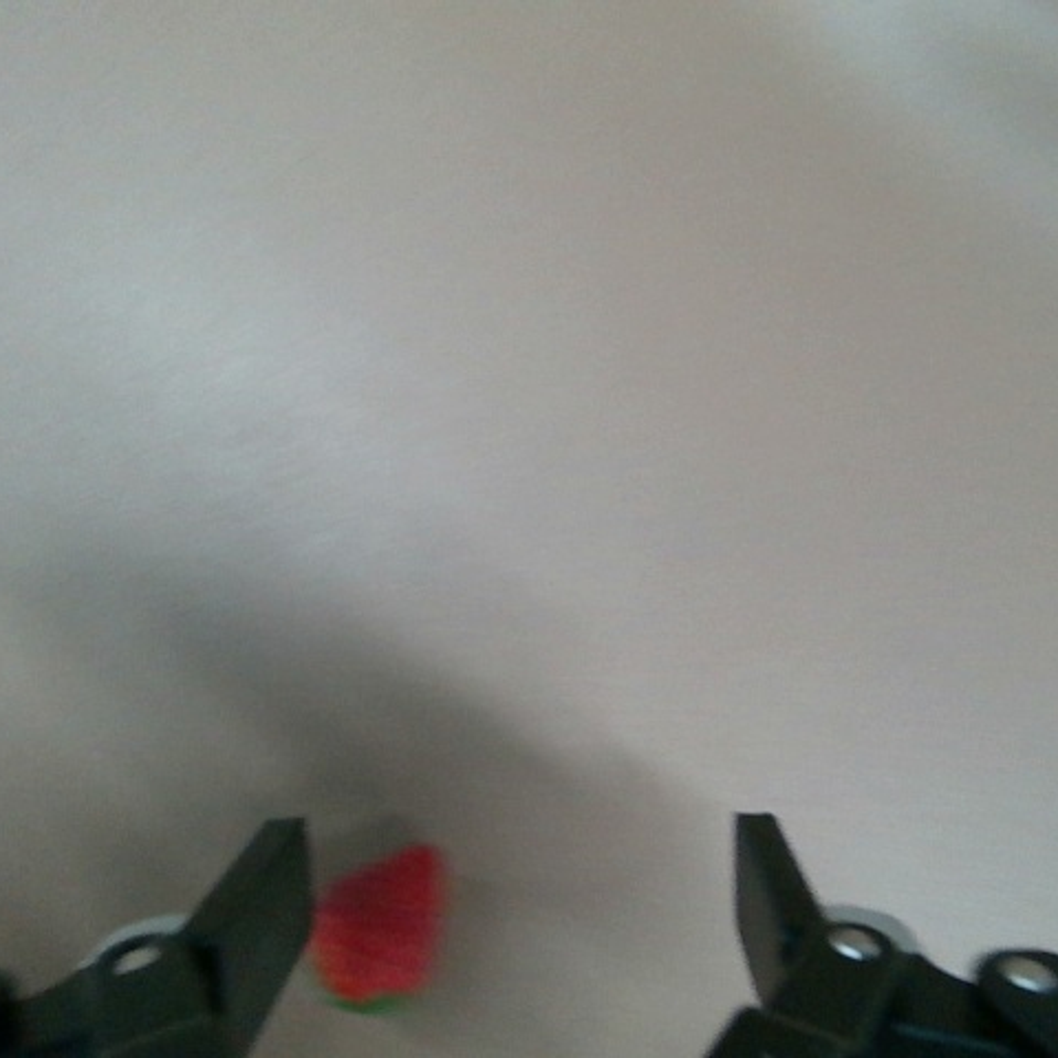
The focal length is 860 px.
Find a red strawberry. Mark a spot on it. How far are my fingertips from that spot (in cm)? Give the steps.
Where the fingertips would meet: at (522, 843), depth ≈ 16.4 cm
Red strawberry: at (375, 937), depth ≈ 20.3 cm
Forward = object depth - fingertip depth = 20.3 - 16.4 = 3.9 cm
Right of the fingertips ≈ -3.8 cm
Down from the fingertips ≈ 3.7 cm
Distance = √(forward² + right² + down²) = √(3.9² + (-3.8)² + 3.7²) = 6.6 cm
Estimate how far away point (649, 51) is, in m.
0.282
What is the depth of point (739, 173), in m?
0.268
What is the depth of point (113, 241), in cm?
27.7
